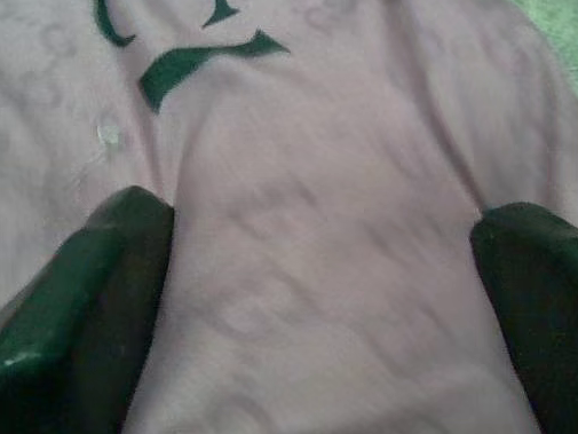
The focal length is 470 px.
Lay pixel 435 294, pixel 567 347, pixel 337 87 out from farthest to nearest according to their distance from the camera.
pixel 337 87 > pixel 435 294 > pixel 567 347

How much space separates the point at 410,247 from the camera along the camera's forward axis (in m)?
0.097

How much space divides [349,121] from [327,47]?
0.027 meters

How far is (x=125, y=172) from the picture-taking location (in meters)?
0.101

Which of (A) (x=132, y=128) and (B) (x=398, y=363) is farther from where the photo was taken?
(A) (x=132, y=128)

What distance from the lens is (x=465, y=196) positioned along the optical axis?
10.5 cm

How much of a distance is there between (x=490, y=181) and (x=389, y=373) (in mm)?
54

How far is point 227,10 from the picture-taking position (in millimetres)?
120

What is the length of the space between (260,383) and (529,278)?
48mm

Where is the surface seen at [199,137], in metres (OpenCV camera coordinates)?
(-0.020, -0.017, 0.102)

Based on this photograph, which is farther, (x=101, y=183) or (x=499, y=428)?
(x=101, y=183)

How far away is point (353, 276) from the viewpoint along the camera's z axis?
0.091 metres

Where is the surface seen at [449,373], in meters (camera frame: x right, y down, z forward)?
(0.028, 0.027, 0.082)

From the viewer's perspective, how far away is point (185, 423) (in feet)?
0.232

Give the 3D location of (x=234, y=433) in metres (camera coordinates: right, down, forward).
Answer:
(-0.008, 0.032, 0.070)

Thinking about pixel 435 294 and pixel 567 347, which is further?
pixel 435 294

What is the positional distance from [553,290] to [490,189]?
38 mm

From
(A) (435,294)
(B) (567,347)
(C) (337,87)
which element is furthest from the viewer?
(C) (337,87)

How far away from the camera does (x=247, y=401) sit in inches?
2.88

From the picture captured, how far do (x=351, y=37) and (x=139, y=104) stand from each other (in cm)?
5.9

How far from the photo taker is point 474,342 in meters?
0.085

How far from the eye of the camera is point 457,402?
0.079 meters

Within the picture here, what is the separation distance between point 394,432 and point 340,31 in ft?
0.324
